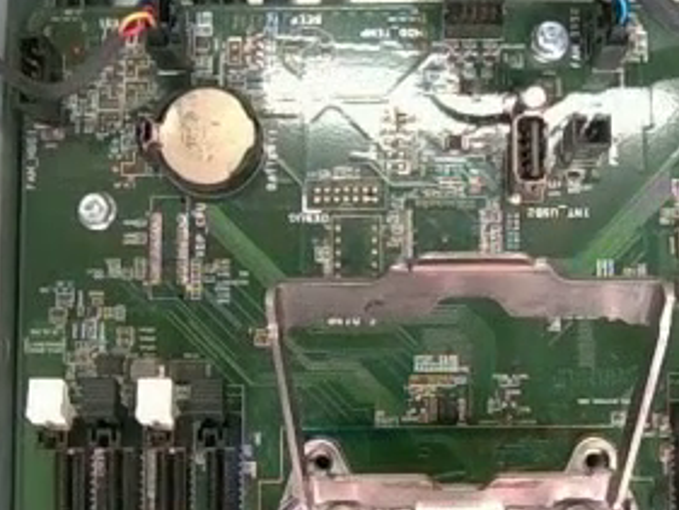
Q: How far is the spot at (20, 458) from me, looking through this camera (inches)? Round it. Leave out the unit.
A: 8
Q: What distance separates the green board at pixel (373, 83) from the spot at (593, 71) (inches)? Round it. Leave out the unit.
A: 2
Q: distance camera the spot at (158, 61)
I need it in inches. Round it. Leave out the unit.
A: 8
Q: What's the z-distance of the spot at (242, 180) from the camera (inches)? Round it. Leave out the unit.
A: 8
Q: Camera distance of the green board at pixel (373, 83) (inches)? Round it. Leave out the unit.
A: 8
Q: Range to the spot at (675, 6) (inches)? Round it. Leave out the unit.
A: 7
